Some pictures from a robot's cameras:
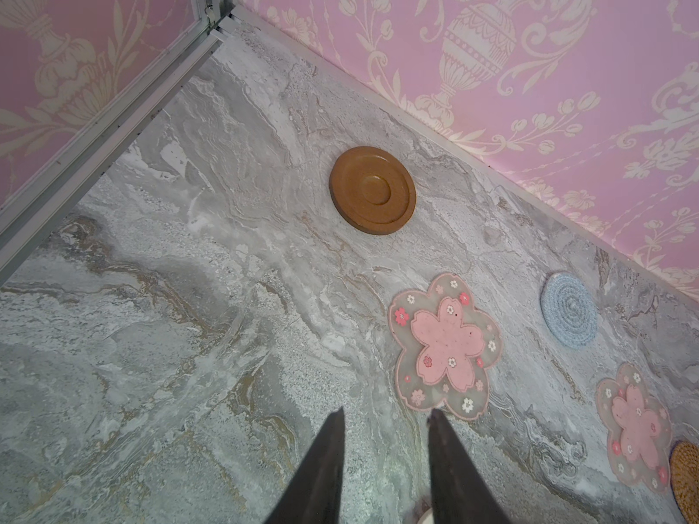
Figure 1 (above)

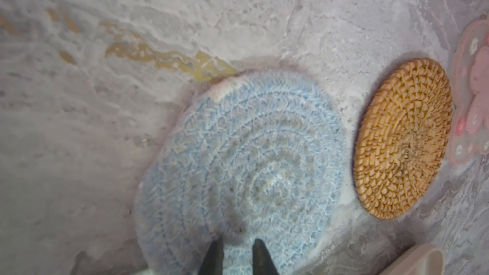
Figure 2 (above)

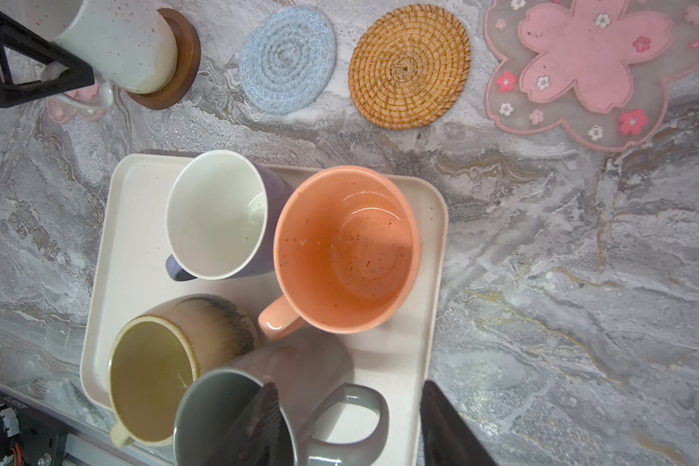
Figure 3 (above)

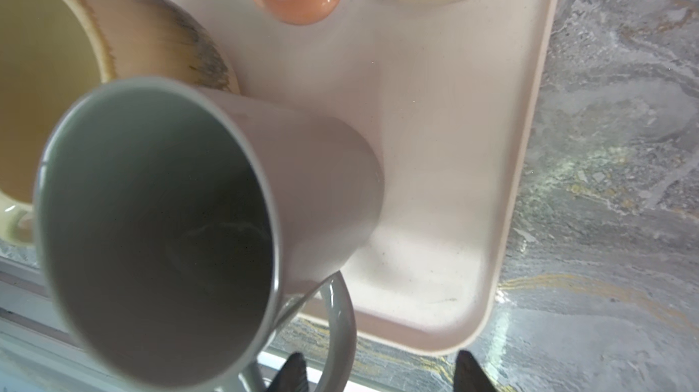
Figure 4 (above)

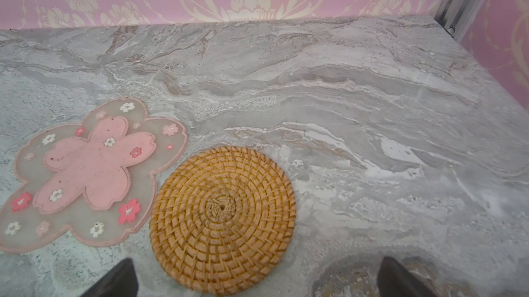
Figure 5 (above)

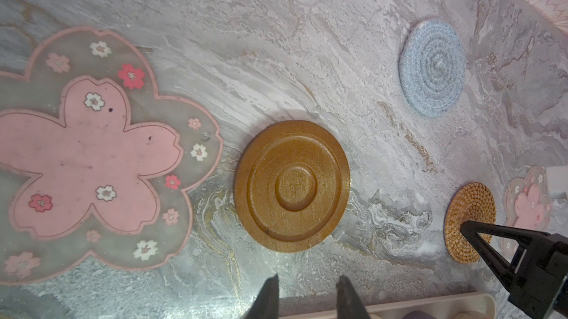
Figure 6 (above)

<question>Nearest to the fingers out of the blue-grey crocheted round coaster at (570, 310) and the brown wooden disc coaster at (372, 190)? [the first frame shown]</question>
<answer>the brown wooden disc coaster</answer>
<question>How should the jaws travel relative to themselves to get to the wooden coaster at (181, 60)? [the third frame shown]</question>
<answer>left: 18.5 centimetres, up: 11.4 centimetres, forward: 31.1 centimetres</answer>
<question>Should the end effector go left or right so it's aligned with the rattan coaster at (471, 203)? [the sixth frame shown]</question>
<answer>right</answer>
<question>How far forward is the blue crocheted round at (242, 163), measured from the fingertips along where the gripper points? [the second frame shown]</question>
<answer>around 2.2 centimetres</answer>
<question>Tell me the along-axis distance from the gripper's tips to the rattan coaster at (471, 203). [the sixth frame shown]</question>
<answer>around 19.8 centimetres</answer>
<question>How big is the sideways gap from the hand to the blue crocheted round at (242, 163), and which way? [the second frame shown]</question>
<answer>right: 0.3 centimetres</answer>
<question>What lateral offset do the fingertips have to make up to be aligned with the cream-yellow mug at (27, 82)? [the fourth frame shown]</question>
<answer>left: 15.4 centimetres</answer>
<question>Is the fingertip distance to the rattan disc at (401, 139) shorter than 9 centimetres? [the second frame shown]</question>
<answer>no</answer>
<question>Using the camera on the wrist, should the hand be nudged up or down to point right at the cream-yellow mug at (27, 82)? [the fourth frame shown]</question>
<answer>up</answer>
